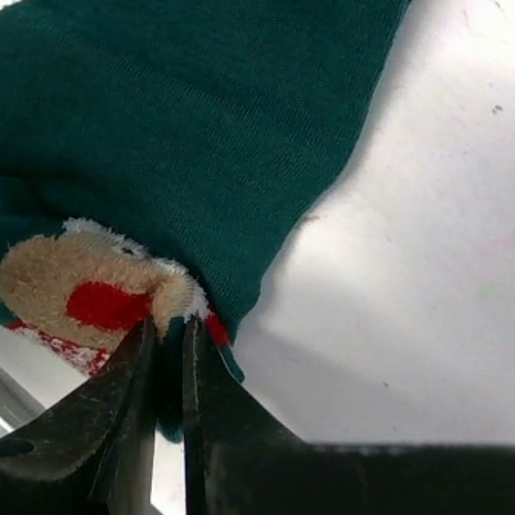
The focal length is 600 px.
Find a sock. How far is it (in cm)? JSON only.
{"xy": [178, 85], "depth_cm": 13.2}
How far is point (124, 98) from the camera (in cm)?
13.5
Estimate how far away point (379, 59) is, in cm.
11.9
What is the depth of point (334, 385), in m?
0.157
